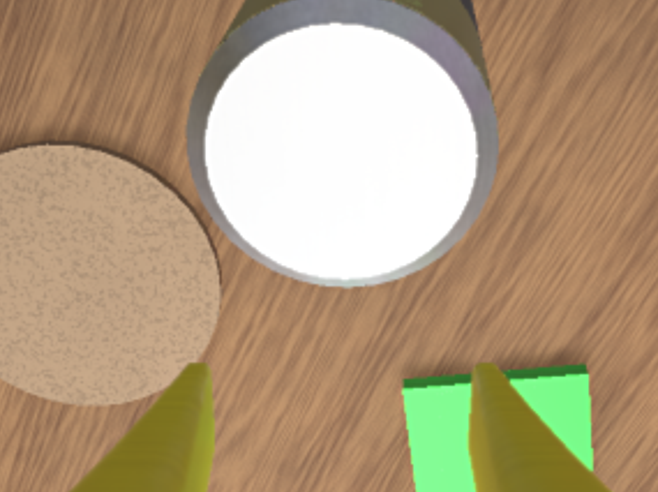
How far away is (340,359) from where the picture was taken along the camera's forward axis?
0.352 m

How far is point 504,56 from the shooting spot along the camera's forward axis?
0.304 metres

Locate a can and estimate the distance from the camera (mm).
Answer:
[349, 98], 172 mm

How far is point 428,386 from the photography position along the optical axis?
348 mm

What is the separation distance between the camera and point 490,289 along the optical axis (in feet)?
1.106

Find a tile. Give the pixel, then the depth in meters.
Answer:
(449, 435), 0.355 meters

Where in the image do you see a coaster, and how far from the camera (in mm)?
(75, 273), 341 mm

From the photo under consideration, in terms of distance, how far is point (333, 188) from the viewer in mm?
180
